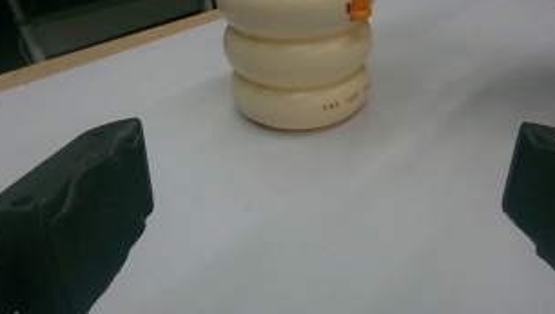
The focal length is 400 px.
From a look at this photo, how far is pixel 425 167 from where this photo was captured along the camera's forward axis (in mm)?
237

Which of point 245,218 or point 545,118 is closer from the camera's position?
point 245,218

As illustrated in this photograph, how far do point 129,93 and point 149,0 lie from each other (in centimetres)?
157.1

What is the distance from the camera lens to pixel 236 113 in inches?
11.99

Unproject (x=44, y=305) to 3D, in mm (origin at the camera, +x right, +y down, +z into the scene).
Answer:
(-39, 25, 67)

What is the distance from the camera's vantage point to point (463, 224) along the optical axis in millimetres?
199

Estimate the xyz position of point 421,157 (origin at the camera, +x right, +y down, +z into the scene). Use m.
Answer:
(0.092, 0.000, 0.246)

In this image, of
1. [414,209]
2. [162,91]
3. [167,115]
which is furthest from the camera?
[162,91]

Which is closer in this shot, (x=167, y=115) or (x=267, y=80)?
(x=267, y=80)

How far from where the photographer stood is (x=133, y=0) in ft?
5.529

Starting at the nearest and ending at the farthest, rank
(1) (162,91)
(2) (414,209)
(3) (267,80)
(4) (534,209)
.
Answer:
(4) (534,209)
(2) (414,209)
(3) (267,80)
(1) (162,91)

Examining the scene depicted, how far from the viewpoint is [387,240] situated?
0.639ft

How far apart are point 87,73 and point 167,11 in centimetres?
154.8

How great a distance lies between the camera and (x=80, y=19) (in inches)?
62.61

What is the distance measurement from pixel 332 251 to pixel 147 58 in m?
0.301

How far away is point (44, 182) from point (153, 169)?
0.193 metres

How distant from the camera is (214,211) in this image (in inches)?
8.70

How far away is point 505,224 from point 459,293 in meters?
0.053

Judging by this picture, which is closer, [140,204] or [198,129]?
[140,204]

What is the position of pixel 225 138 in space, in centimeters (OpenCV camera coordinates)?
(-3.6, -1.3, 27.8)

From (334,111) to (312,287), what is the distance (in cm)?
12.5

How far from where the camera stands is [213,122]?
297 mm

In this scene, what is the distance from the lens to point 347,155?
0.253 metres
